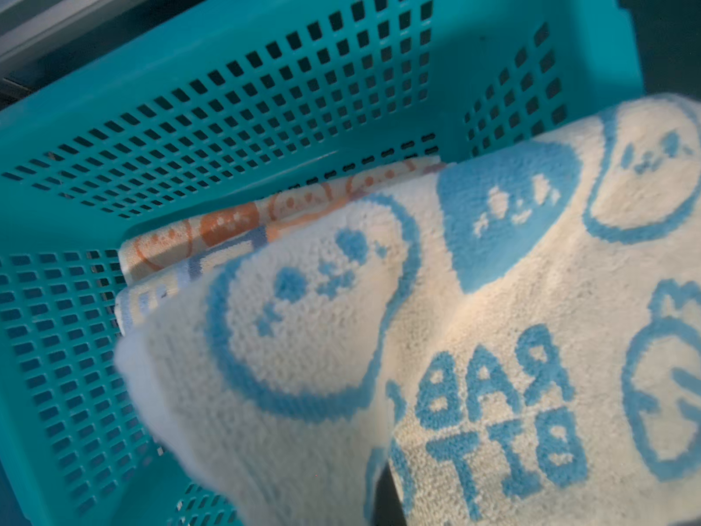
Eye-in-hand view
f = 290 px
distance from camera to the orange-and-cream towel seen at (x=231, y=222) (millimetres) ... 221
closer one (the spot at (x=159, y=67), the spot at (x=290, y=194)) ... spot at (x=159, y=67)
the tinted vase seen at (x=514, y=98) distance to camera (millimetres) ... not in this picture
